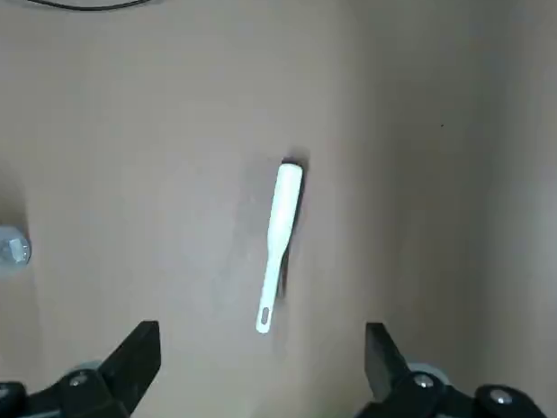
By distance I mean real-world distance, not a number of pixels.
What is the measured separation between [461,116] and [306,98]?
261 mm

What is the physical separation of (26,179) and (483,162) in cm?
80.9

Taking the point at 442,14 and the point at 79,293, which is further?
the point at 79,293

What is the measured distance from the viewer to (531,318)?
24.24 inches

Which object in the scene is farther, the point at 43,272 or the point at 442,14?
the point at 43,272

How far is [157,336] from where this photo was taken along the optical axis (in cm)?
14.0

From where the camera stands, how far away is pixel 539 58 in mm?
561

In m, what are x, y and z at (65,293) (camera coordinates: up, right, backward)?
(-0.160, -0.406, -0.661)

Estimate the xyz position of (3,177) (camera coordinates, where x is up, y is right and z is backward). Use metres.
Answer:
(0.057, -0.502, -0.639)

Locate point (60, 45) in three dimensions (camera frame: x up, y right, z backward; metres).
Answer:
(0.280, -0.374, -0.604)

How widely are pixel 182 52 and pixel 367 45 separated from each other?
1.016 ft

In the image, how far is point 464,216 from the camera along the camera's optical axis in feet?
1.965

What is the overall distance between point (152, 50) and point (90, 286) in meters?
0.441

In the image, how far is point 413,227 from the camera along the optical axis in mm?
607

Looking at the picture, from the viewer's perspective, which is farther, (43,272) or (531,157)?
(43,272)

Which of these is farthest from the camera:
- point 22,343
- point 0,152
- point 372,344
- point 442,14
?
point 22,343

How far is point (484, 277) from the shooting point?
61.2cm

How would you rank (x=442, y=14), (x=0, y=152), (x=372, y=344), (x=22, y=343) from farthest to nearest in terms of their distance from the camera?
1. (x=22, y=343)
2. (x=0, y=152)
3. (x=442, y=14)
4. (x=372, y=344)

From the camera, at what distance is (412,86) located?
57.7 cm

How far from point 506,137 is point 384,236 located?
10.25 inches

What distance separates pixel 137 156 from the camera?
62.0cm

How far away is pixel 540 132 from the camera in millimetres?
575

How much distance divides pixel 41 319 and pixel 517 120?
93.4cm
